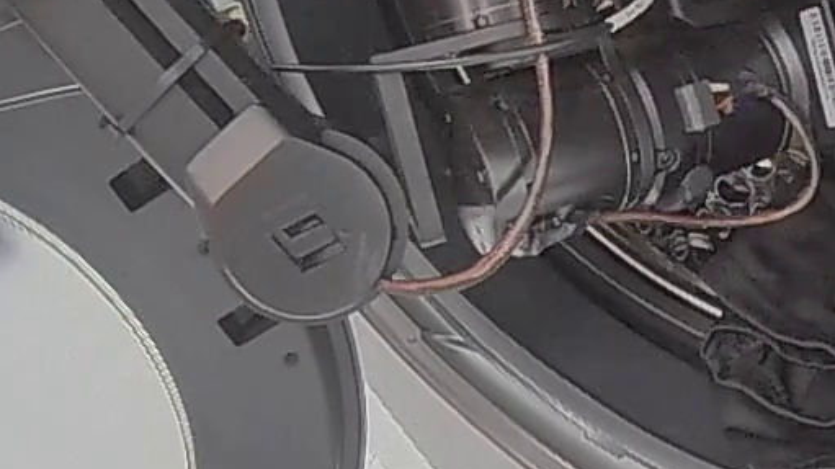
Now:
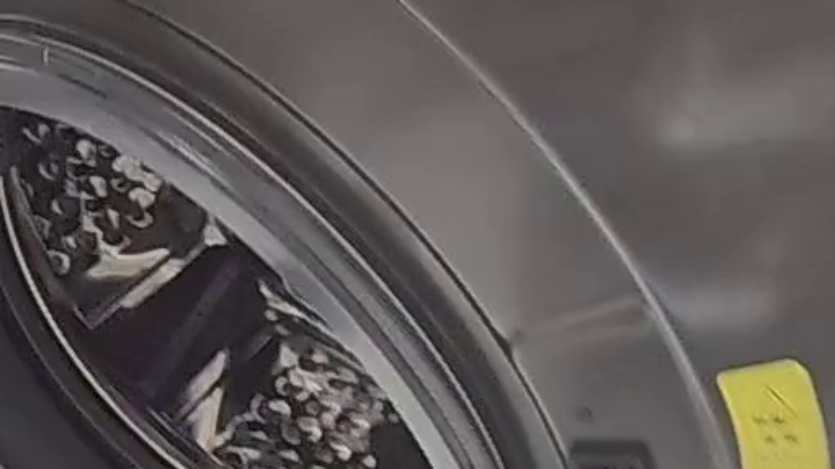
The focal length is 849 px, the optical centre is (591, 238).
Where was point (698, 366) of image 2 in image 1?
out of view
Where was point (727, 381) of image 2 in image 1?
out of view
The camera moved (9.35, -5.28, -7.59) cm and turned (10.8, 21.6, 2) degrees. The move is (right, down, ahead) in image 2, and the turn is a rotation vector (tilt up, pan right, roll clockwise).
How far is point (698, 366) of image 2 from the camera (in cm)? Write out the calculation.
Match in image 1: out of view, so can't triangulate
Depth by eye ≈ 18.2 cm
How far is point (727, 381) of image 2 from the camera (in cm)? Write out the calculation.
Match in image 1: out of view, so can't triangulate
Depth by eye ≈ 18.1 cm
